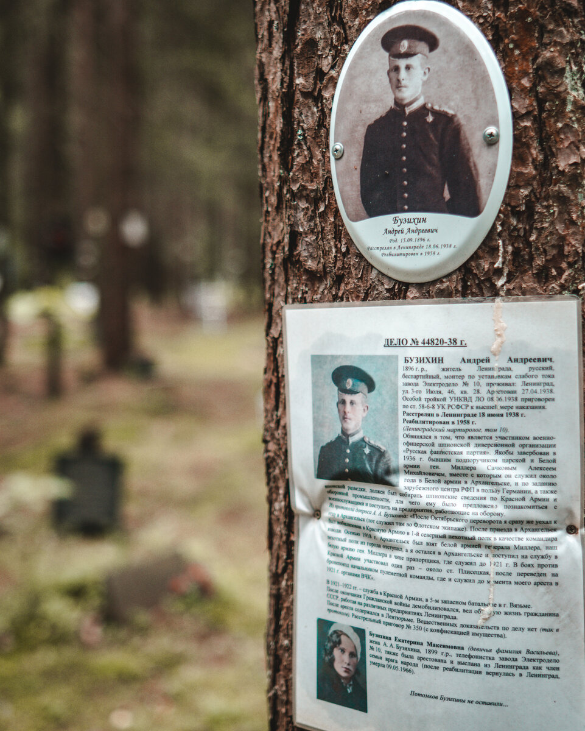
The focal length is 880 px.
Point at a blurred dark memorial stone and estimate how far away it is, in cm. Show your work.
Location: (89, 487)
Edge pixels: (85, 533), (92, 430)
Size in the image = √((92 − 85)² + (533 − 430)²) = 103 px
Physical size ≈ 58.0 cm
Depth = focal length × physical size / size in the image = 880 × 58.0 / 103 = 495.5 cm
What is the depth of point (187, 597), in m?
3.91
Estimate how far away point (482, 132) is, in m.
1.29
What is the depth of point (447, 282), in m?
1.35
